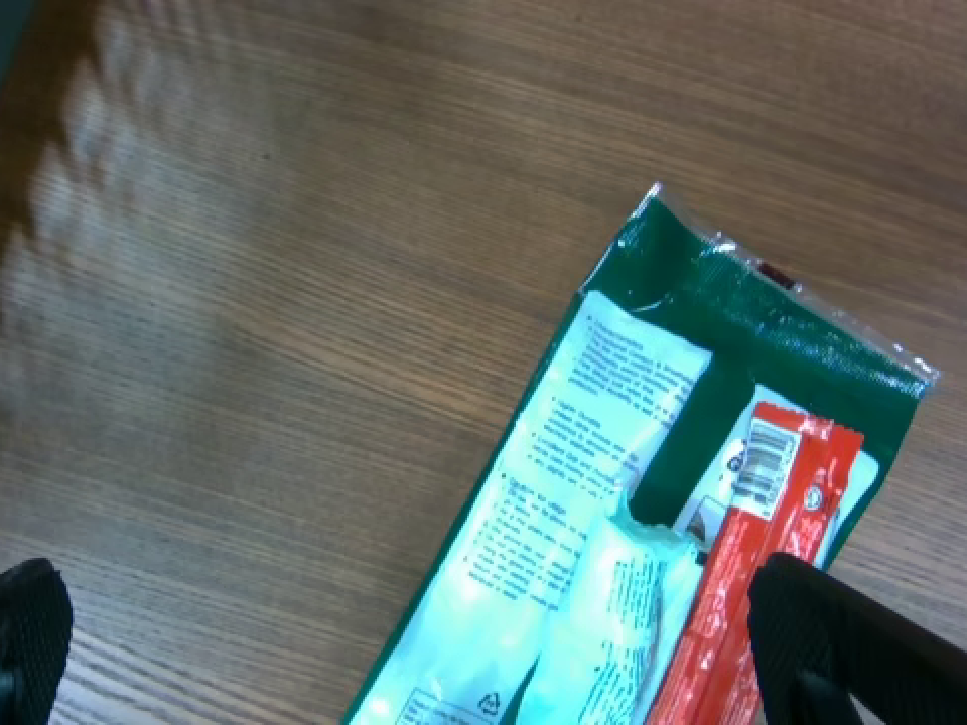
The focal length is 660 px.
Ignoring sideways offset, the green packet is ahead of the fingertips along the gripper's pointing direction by 15cm.
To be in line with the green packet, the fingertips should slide 11cm to the right.
